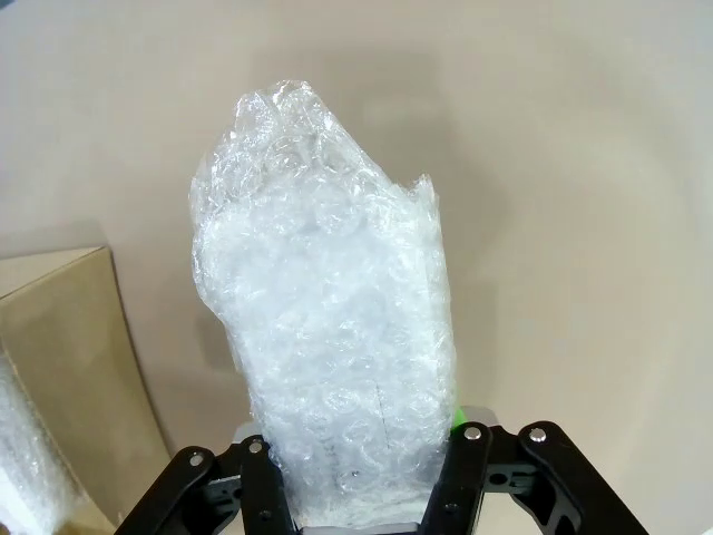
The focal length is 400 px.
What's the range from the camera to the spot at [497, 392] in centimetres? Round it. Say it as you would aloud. Twenty centimetres
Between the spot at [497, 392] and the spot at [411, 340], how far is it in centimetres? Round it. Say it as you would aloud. Fourteen centimetres
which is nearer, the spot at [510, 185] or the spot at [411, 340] The spot at [411, 340]
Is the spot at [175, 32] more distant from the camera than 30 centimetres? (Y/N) N
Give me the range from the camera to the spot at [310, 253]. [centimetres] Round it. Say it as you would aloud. Nine centimetres
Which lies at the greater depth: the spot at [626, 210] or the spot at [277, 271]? The spot at [626, 210]
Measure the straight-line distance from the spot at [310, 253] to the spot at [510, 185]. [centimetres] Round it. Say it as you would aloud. Twelve centimetres
